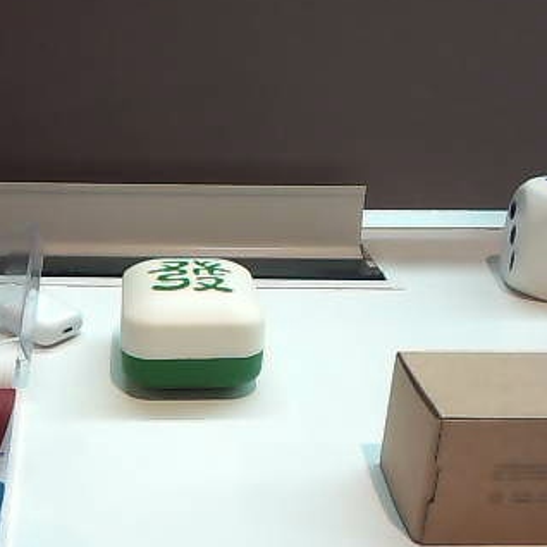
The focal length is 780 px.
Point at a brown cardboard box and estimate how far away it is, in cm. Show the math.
Location: (511, 448)
Opposite edges: (540, 353), (540, 542)
Size in pixels = 542 - 353 = 189 px
Physical size: about 8.9 cm
Distance = focal length * physical size / size in pixels = 780 * 8.9 / 189 = 36.7 cm
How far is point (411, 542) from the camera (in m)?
0.359
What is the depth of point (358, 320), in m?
0.574
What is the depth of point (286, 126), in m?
0.711
